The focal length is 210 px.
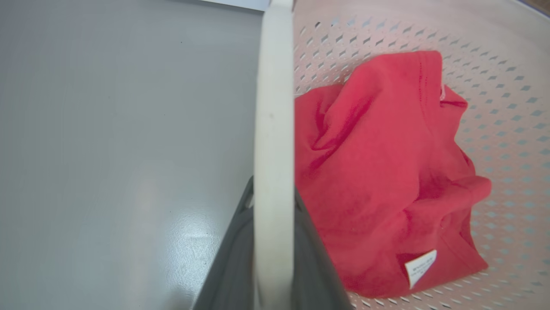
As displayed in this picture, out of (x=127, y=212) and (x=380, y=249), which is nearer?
(x=380, y=249)

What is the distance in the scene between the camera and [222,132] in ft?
0.673

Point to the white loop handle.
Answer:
[273,121]

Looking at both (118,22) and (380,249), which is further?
(118,22)

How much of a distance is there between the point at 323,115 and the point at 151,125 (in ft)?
0.514

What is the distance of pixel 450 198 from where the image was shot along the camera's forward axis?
136mm

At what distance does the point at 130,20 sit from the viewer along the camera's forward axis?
0.660 ft

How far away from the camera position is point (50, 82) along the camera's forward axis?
0.596 ft

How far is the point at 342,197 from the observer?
142 mm

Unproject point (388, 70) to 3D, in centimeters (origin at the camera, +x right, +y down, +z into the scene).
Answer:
(8.8, -6.0, 15.6)

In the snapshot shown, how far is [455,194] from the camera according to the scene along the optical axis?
0.138 metres

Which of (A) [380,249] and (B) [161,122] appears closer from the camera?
(A) [380,249]

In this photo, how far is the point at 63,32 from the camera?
18.9 cm

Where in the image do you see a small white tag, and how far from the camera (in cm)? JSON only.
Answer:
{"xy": [420, 267], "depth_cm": 14.8}

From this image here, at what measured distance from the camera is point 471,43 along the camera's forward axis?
0.158m

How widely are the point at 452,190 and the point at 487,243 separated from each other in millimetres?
113

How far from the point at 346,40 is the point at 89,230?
0.862 feet

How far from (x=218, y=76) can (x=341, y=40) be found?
0.401ft

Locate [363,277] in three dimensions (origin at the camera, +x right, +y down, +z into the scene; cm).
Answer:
(6.9, 9.8, 15.6)
